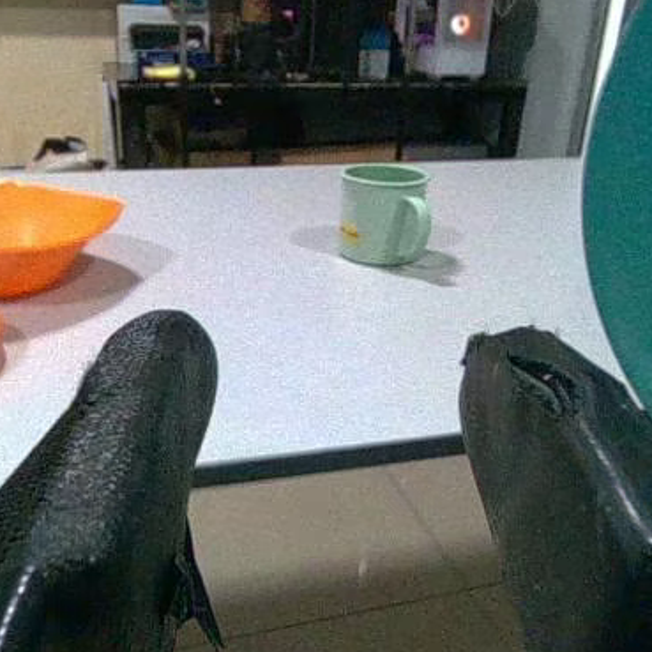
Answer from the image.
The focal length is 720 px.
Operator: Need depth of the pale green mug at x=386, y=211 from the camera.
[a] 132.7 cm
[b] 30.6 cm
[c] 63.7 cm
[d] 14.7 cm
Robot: c
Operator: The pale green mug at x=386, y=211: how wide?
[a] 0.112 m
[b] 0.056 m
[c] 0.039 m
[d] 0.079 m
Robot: d
